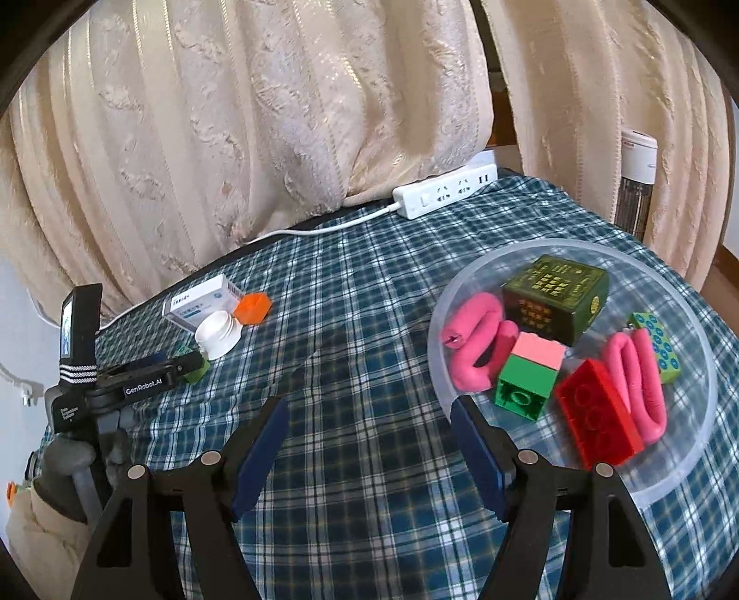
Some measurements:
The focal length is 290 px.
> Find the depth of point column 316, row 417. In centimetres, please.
19.7 centimetres.
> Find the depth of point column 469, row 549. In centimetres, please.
10.8 centimetres.
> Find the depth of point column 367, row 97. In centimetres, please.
33.6 centimetres.
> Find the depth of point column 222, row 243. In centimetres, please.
47.3 centimetres.
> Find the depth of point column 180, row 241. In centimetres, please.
45.3 centimetres.
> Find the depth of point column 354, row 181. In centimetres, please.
42.3 centimetres.
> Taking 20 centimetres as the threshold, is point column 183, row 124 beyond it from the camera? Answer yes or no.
Yes.
